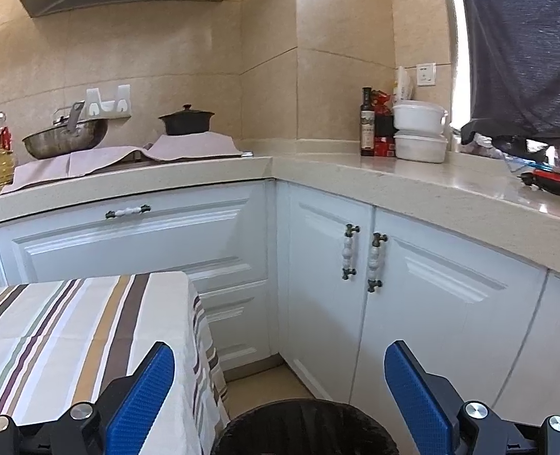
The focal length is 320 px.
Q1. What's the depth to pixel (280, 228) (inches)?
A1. Approx. 37.1 in

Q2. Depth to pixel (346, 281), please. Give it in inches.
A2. Approx. 27.2 in

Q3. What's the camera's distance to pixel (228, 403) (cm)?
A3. Approx. 95.0 cm

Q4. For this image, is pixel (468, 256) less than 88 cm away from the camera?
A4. Yes

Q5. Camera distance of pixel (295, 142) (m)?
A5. Approx. 1.003 m

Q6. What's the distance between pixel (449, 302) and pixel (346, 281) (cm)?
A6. Approx. 27.4 cm

